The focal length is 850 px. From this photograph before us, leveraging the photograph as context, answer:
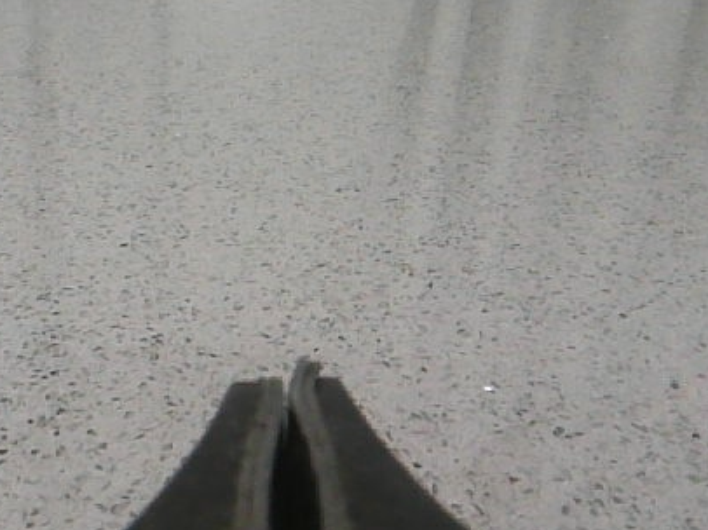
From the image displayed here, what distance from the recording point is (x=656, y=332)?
0.858ft

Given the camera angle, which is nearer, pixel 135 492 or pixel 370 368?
pixel 135 492

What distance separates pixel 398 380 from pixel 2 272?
131 mm

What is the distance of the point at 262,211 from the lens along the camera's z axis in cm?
31.3

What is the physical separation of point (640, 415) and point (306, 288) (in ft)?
0.334

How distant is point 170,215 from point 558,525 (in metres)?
0.175

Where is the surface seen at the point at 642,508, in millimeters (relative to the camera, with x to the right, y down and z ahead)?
(64, 54, 200)

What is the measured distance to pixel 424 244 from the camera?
29.8 centimetres

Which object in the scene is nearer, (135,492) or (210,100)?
(135,492)

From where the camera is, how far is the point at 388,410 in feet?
0.730

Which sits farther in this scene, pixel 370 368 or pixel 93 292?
pixel 93 292

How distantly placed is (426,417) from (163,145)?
0.195 metres

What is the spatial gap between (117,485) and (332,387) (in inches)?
3.94

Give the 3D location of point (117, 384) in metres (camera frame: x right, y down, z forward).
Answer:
(-0.062, 0.032, 0.223)

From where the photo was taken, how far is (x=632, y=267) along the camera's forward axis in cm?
29.4

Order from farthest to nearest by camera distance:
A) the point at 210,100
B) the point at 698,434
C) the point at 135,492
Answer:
the point at 210,100 > the point at 698,434 > the point at 135,492

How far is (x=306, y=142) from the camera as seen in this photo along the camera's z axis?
1.220 feet

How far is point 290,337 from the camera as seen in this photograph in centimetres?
24.7

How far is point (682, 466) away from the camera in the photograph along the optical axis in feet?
0.697

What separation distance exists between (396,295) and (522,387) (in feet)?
0.173

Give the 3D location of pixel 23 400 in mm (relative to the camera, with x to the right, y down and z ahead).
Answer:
(-84, 35, 215)

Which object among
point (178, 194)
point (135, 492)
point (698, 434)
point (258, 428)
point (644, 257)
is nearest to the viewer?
point (258, 428)

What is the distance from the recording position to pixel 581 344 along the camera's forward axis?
0.253m
